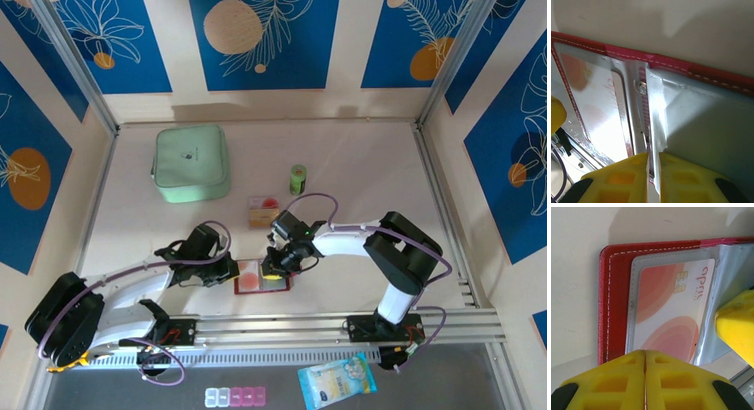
**Which of the two, the raised sleeve at (736, 273) or the chip at (681, 282), is closer to the fingers of the gripper? Answer in a sentence.**
Go with the chip.

